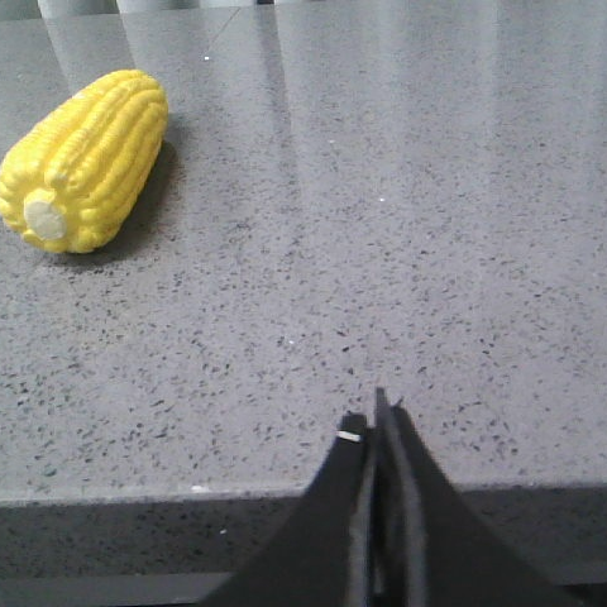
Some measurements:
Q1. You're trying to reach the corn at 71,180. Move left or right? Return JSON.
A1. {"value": "left"}

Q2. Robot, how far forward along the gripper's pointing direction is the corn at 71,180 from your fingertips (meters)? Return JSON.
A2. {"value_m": 0.145}

